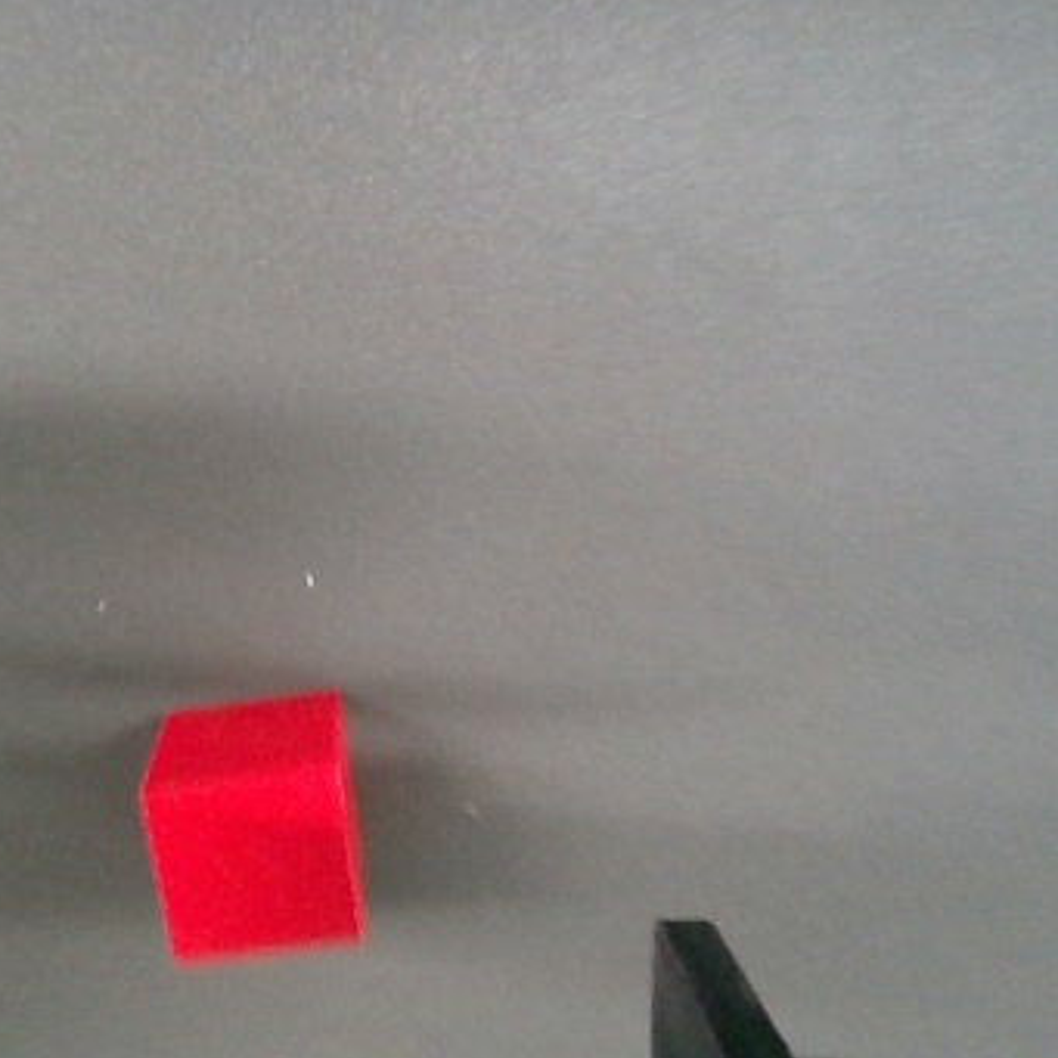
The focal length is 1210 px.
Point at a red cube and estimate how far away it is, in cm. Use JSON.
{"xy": [246, 798], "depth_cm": 20.0}
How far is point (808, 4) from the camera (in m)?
0.212
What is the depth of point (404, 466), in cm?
22.9
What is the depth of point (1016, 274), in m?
0.225
